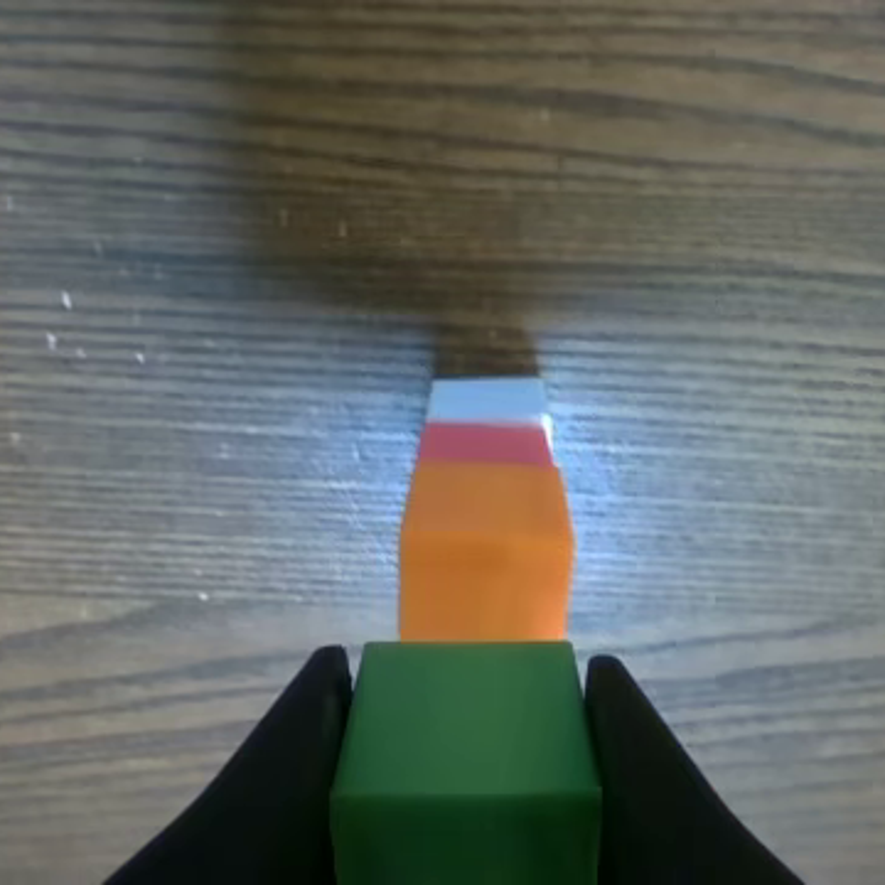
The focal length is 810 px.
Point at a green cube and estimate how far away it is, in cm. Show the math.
Location: (465, 790)
Opposite edges: (340, 763), (593, 763)
Size in pixels = 593 - 340 = 253 px
Real size: about 2.4 cm
Depth = focal length * real size / size in pixels = 810 * 2.4 / 253 = 7.7 cm
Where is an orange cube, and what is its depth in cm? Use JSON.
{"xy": [470, 576], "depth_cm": 11.9}
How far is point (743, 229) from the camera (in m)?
0.17
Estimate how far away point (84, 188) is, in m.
0.17
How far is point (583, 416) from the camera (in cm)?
19.1
